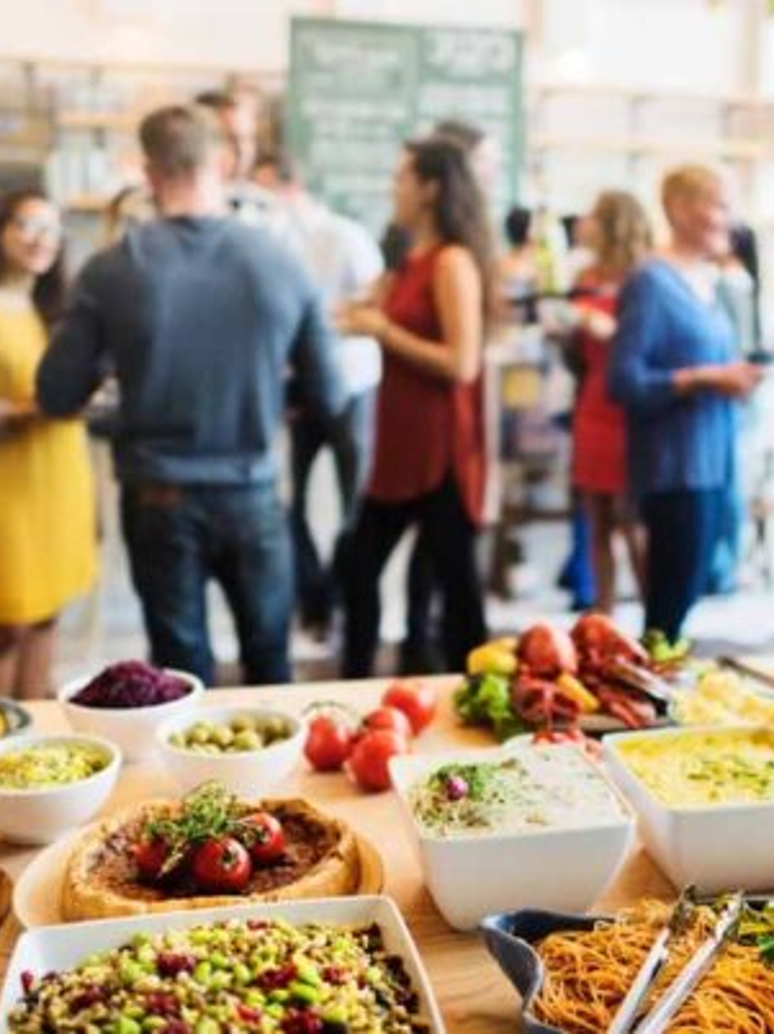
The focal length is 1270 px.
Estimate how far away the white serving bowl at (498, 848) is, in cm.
122.8
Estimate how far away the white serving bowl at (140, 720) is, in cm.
163.6
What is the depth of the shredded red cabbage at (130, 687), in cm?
169.6
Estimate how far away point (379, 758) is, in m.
1.595
